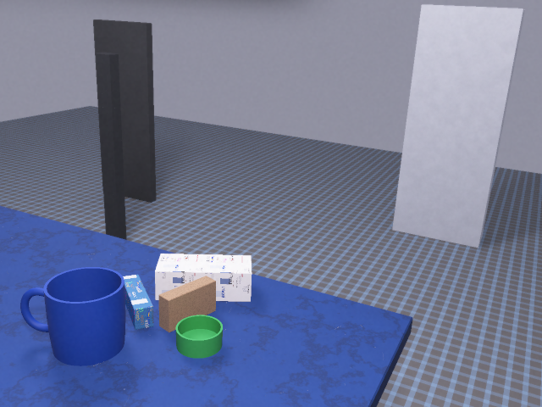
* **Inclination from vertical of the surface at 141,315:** 0 deg
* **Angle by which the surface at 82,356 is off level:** 85 deg
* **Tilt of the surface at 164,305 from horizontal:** 90 deg
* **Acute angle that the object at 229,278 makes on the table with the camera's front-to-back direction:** 86 deg
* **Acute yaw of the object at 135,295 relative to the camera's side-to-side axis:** 66 deg
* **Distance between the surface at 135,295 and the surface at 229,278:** 13.7 cm
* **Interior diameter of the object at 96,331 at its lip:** 8.7 cm
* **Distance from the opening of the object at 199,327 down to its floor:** 2.0 cm
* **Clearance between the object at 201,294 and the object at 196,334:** 1.8 cm
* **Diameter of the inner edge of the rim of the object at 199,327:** 5.5 cm
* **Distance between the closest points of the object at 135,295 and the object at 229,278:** 1.8 cm
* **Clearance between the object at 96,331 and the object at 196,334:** 6.4 cm
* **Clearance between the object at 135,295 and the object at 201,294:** 0.7 cm
